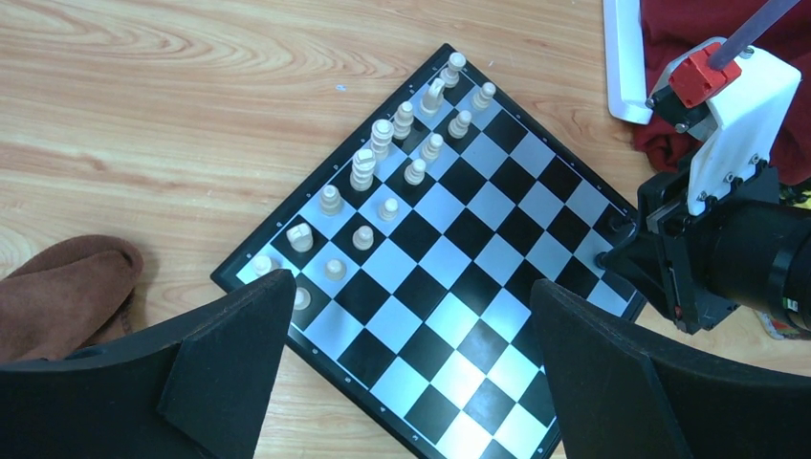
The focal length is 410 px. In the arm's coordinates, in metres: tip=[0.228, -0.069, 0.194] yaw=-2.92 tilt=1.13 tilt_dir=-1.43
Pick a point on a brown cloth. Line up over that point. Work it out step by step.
Brown cloth: at (67, 288)
Spot straight below the gripper: (372, 311)
Error right in the picture ~ -0.197 m
Error up in the picture ~ 0.007 m
Picture right, in the arm's axes = (cos(yaw), sin(yaw)) = (cos(-2.92), sin(-2.92)) = (-0.976, -0.220)
Picture up, in the arm's axes = (-sin(yaw), cos(yaw)) = (0.220, -0.976)
Move = error right * picture right + error up * picture up = -0.197 * (-0.976, -0.220) + 0.007 * (0.220, -0.976) = (0.194, 0.037) m
New position = tip + move = (0.228, -0.069) + (0.194, 0.037) = (0.422, -0.032) m
Distance to move = sqrt(0.194**2 + 0.037**2) = 0.197 m
Lined up to begin with (within 0.02 m)? 0.197 >= 0.02, so no
